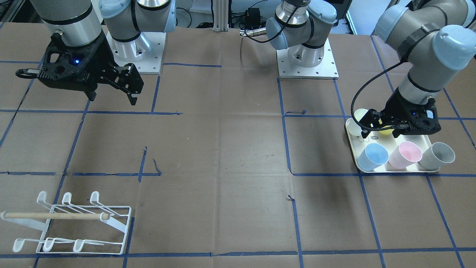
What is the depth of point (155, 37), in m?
1.140
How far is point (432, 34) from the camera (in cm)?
50.9
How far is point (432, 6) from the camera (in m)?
0.569
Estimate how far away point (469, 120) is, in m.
1.012
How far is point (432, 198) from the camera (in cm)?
84.9
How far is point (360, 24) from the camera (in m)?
2.532
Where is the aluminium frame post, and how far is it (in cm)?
(220, 7), 108.8 cm
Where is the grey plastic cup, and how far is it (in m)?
(438, 153), 0.881 m
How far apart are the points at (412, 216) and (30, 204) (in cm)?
116.6
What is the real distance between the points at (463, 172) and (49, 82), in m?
1.204
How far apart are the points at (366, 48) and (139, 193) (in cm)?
113.0
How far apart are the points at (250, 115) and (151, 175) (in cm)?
41.1
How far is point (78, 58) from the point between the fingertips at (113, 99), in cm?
15.3
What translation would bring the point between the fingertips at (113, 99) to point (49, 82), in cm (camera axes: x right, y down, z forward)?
-1.8, -0.2, -17.3
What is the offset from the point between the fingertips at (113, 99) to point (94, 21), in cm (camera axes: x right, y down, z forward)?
5.0, -9.9, -16.9
